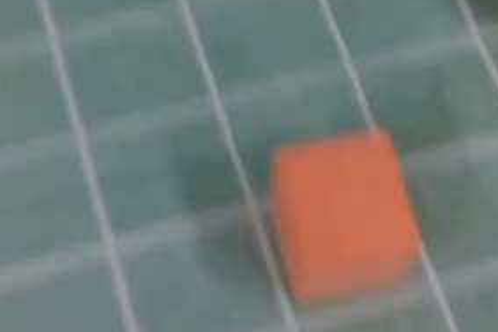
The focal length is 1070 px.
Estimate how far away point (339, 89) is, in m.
0.374
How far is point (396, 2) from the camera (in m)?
0.390
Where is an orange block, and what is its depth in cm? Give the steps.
Location: (339, 200)
Opposite edges: (328, 139), (359, 289)
Size in pixels = sqrt((359 - 328)**2 + (289 - 139)**2) = 153 px
Physical size ~ 4.8 cm
Depth = focal length * physical size / size in pixels = 1070 * 4.8 / 153 = 33.6 cm
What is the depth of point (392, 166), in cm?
32.0
